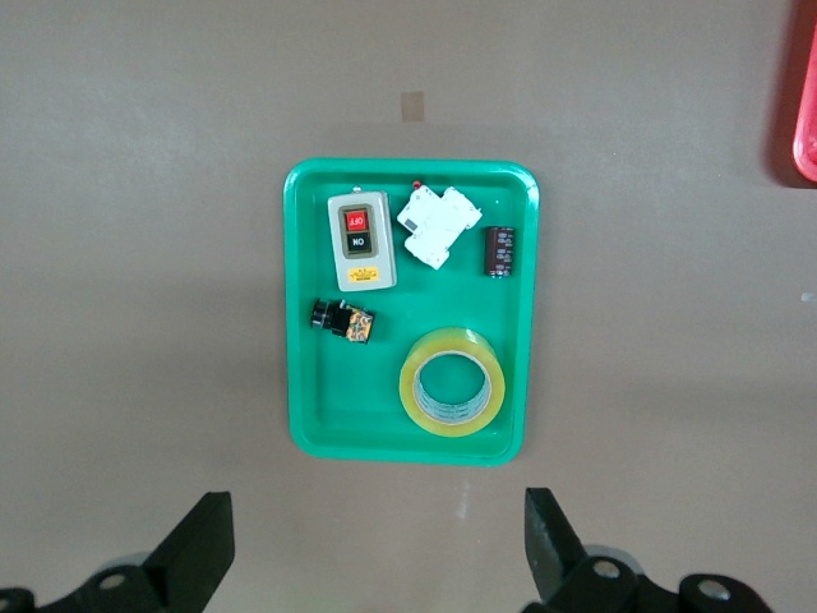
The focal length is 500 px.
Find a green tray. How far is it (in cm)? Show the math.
Location: (347, 414)
Endpoints: (407, 461), (411, 160)
Size in the image = √((411 - 407)² + (461 - 160)²) = 301 px
True size ≈ 32.8 cm
Depth = focal length · true size / size in the image = 500 · 32.8 / 301 = 54.5 cm
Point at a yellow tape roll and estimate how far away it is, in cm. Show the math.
Location: (466, 418)
Endpoints: (402, 402), (498, 364)
Size in the image = √((498 - 402)² + (402 - 364)²) = 103 px
True size ≈ 10.8 cm
Depth = focal length · true size / size in the image = 500 · 10.8 / 103 = 52.4 cm
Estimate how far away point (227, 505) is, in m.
0.148
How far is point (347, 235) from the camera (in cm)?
48.8
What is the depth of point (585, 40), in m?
0.485
